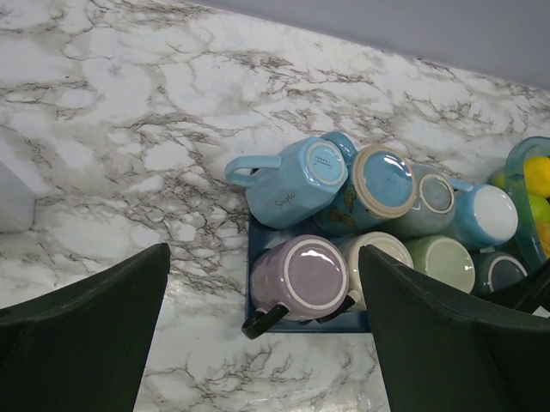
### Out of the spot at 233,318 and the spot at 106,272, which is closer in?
The spot at 106,272

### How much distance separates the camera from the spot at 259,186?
382 millimeters

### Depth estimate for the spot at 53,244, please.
350 millimeters

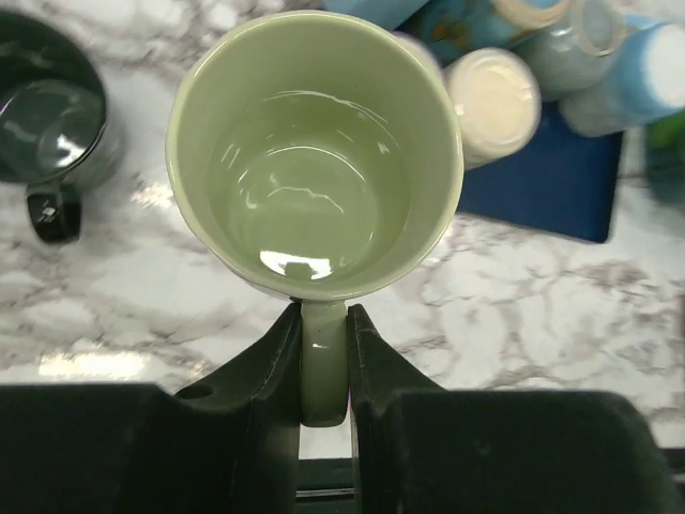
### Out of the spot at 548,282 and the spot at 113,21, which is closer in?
The spot at 113,21

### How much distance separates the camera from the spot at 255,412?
61 millimeters

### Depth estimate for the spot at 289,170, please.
183 millimeters

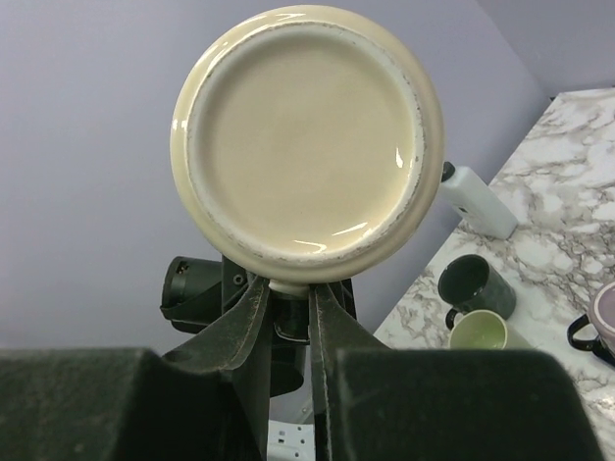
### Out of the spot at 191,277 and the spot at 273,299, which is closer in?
The spot at 273,299

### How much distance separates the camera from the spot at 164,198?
676 millimeters

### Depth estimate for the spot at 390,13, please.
710 millimeters

